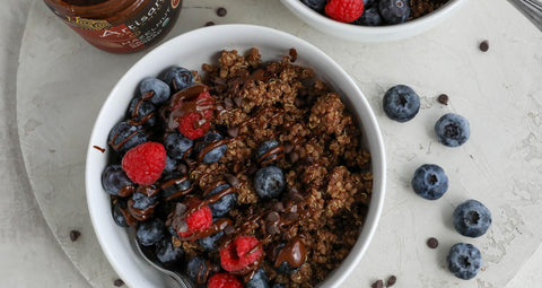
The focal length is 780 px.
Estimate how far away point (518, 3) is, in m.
0.374
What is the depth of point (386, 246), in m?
0.369
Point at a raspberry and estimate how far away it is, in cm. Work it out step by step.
Pixel: (195, 118)
Endpoints: (188, 137), (208, 93)
Size in the image = √((208 − 188)² + (137 − 93)²) = 48 px
Physical size ≈ 2.0 cm
Depth = focal length × physical size / size in the image = 780 × 2.0 / 48 = 32.5 cm
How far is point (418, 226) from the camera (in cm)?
37.1
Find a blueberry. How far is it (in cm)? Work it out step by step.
Pixel: (125, 137)
Endpoints: (107, 139), (143, 133)
Size in the image = √((143 − 107)² + (139 − 133)²) = 36 px
Physical size ≈ 1.6 cm
Depth = focal length × physical size / size in the image = 780 × 1.6 / 36 = 34.7 cm
